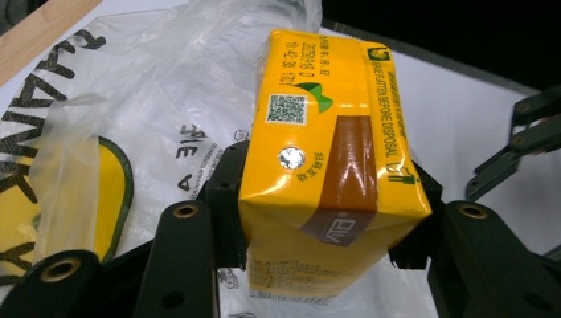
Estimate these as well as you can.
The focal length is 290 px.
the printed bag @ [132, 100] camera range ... 0.229 meters
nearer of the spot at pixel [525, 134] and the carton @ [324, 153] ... the carton @ [324, 153]
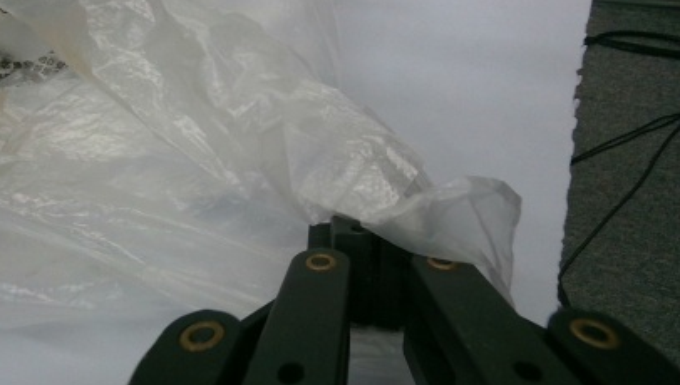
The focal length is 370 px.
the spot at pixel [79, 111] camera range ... 0.125 meters
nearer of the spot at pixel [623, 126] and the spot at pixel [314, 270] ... the spot at pixel [314, 270]
